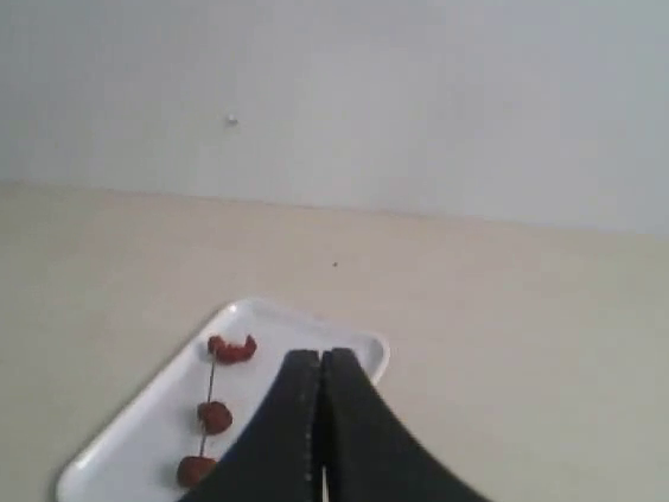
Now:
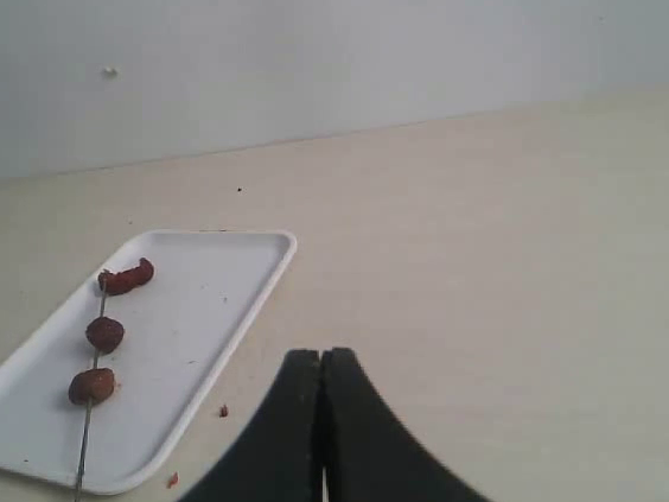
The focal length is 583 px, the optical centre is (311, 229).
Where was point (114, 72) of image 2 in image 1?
[235, 122]
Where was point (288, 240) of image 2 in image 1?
[382, 347]
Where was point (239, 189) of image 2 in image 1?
[334, 262]
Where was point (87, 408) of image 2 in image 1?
hidden
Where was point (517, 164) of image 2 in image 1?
[620, 305]
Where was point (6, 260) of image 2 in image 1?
[115, 292]
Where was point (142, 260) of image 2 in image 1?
[249, 337]
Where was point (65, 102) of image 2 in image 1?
[183, 138]
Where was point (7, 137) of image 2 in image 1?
[123, 156]
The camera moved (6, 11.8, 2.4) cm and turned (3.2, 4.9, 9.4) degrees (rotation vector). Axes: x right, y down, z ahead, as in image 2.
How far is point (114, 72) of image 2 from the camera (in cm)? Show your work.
In image 1: (235, 122)
Lens distortion: small
Corrected for the turn = (235, 122) rotated by (-3.2, -4.9, -9.4) degrees = (171, 172)
Shift in y = 172 − 72 = 100 px
Pixels from centre = 172 − 229 = -57 px
Depth = (focal length × move down − pixels from centre × move ahead) / shift = (583 × 11.8 − (-57) × 2.4) / 100 = (6879.4 − (-136.8)) / 100 = 7016.2 / 100 = 70.2 cm
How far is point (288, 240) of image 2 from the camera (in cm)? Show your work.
In image 1: (382, 347)
Lens distortion: small
Corrected for the turn = (382, 347) rotated by (-3.2, -4.9, -9.4) degrees = (354, 371)
Shift in y = 371 − 240 = 131 px
Pixels from centre = 371 − 229 = 142 px
Depth = (focal length × move down − pixels from centre × move ahead) / shift = (583 × 11.8 − 142 × 2.4) / 131 = (6879.4 − 340.8) / 131 = 6538.6 / 131 = 49.9 cm
